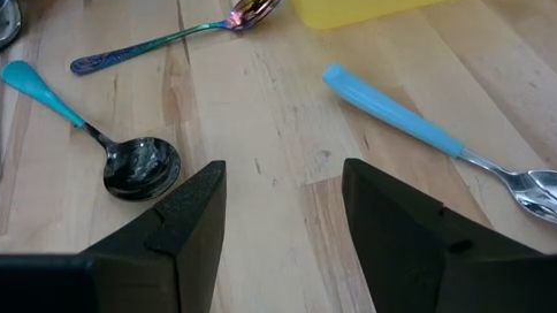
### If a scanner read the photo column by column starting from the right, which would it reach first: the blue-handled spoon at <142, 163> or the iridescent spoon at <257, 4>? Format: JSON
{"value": "the iridescent spoon"}

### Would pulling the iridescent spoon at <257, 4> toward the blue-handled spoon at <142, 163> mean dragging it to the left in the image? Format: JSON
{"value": "yes"}

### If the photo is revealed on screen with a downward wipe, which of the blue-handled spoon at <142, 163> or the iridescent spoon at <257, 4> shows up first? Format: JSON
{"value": "the iridescent spoon"}

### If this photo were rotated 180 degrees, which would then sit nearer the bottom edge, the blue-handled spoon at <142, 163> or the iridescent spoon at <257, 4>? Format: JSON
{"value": "the iridescent spoon"}

